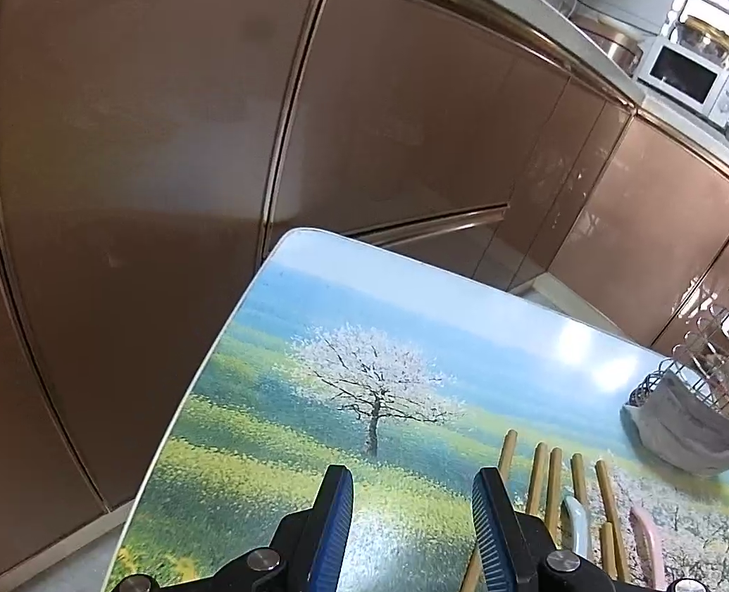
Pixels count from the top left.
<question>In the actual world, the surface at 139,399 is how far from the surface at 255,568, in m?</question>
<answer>They're about 0.435 meters apart.</answer>
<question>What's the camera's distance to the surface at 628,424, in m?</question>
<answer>Roughly 0.349 meters.</answer>
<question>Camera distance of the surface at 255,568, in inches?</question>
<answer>The camera is 2.7 inches from the surface at 255,568.</answer>
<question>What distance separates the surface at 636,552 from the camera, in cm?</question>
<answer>23.4 centimeters.</answer>
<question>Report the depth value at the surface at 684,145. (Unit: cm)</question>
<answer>Around 95.1 centimeters.</answer>
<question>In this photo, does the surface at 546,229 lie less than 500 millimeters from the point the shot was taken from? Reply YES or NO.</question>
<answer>NO.</answer>
